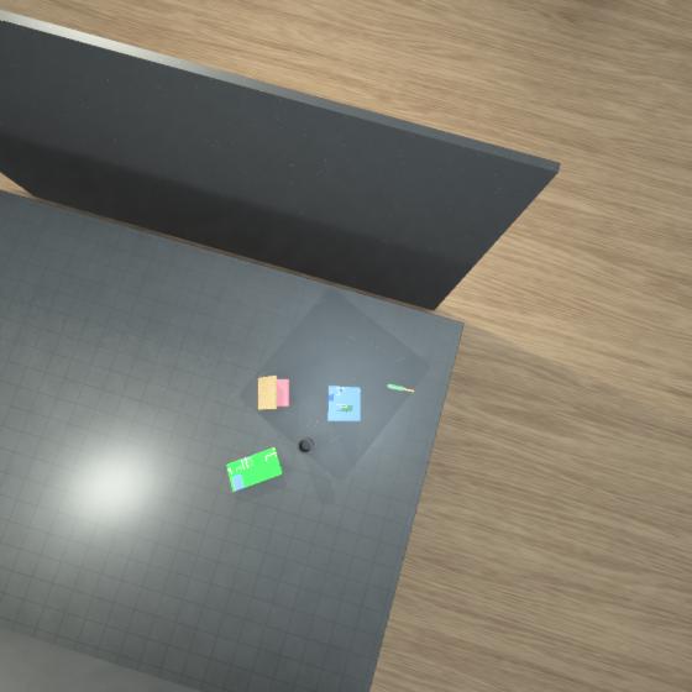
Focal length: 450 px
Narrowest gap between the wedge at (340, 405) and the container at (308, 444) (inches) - 2.5 inches
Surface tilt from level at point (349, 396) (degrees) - 41°
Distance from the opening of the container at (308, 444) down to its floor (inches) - 2.4 inches
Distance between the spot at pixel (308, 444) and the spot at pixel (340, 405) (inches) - 5.3 inches
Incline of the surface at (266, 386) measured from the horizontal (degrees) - 49°
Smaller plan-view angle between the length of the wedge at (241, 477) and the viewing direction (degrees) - 66°
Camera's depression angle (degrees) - 81°
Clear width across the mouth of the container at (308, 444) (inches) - 1.2 inches
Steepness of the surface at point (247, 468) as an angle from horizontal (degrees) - 14°
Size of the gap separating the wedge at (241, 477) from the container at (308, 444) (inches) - 2.5 inches
